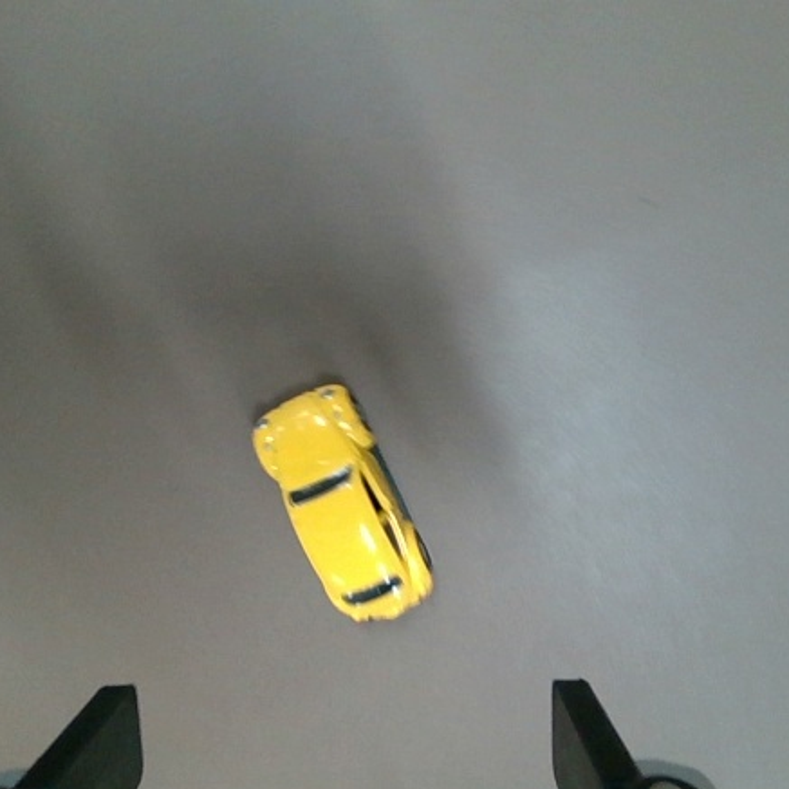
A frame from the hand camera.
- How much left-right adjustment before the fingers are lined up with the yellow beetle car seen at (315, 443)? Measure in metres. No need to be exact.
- left: 0.02 metres
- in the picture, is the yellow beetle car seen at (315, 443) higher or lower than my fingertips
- higher
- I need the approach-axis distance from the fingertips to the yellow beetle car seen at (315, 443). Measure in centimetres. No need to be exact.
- 12 centimetres
